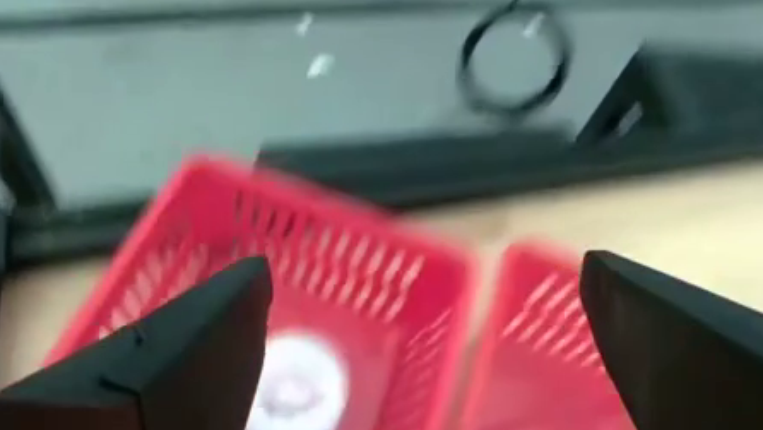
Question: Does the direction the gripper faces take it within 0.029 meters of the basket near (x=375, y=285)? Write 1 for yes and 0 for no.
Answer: 0

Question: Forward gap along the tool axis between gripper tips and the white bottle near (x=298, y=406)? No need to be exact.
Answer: 0.03 meters.

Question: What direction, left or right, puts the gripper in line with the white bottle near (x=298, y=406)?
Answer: Left.

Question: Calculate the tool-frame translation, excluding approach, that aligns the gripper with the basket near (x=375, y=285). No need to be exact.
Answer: Left by 0.01 meters, down by 0.06 meters.

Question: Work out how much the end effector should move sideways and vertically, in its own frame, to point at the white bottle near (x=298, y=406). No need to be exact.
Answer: Left by 0.03 meters, down by 0.06 meters.

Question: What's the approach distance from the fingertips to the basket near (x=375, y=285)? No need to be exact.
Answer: 0.09 meters.

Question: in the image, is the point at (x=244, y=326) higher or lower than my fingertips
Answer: Lower.

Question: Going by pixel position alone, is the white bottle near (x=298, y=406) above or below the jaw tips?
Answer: Below.

